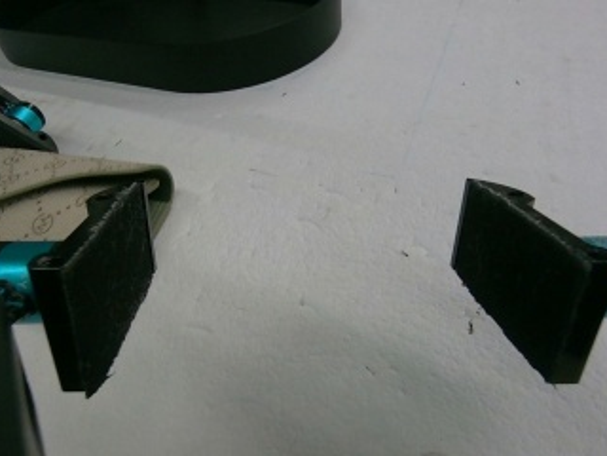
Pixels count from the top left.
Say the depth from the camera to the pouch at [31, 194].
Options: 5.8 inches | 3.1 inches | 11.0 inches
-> 5.8 inches
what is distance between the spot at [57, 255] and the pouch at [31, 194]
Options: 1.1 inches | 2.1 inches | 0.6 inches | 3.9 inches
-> 3.9 inches
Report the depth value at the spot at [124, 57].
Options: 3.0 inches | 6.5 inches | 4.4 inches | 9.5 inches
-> 9.5 inches
